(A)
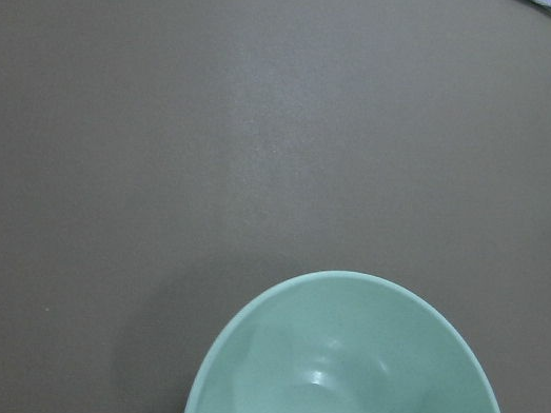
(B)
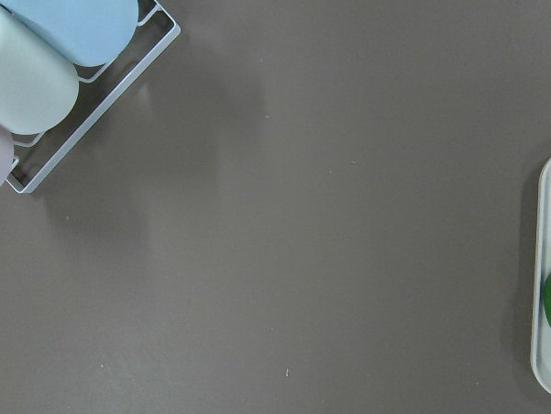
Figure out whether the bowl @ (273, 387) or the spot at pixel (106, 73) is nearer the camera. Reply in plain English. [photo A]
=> It's the bowl @ (273, 387).
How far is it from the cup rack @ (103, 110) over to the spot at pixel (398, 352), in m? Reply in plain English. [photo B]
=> Around 0.362 meters.
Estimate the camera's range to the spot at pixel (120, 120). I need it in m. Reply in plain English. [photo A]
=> Roughly 0.261 meters from the viewpoint.
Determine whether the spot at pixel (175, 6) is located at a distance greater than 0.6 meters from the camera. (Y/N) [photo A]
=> N
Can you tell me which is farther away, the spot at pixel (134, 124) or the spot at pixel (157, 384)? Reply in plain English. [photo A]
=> the spot at pixel (134, 124)
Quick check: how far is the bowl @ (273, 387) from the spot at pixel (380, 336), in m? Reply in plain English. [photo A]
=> It comes to 0.054 meters.
